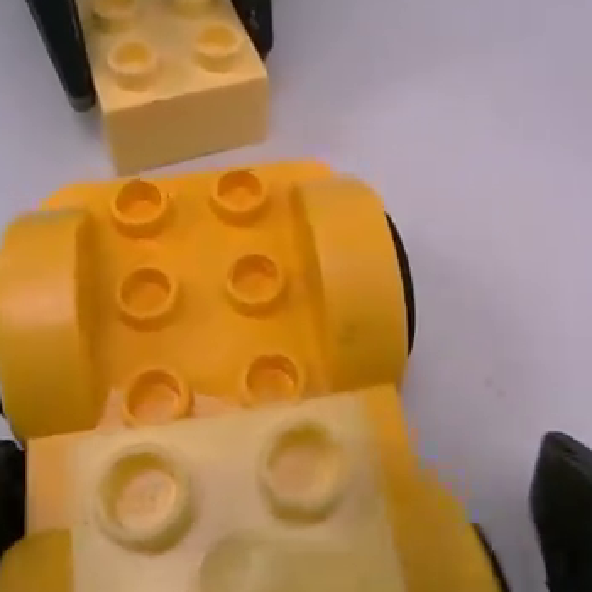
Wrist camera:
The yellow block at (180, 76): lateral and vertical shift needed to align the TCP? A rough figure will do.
2 centimetres to the left / 4 centimetres up
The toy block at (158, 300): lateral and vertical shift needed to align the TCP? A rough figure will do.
2 centimetres to the left / 2 centimetres up
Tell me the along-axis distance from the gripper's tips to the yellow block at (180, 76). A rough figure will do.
About 6 centimetres
